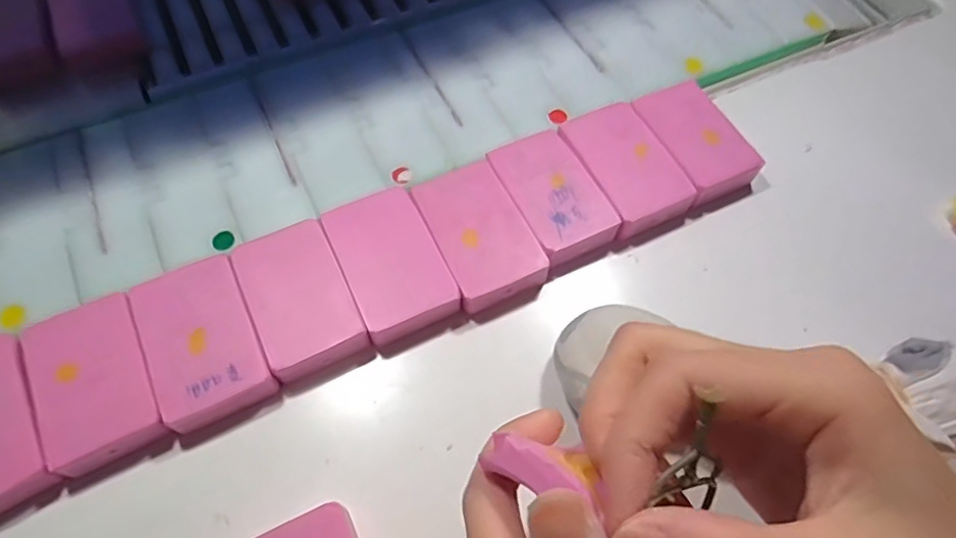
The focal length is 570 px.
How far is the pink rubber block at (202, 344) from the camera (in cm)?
25.0
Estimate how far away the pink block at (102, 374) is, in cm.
24.0
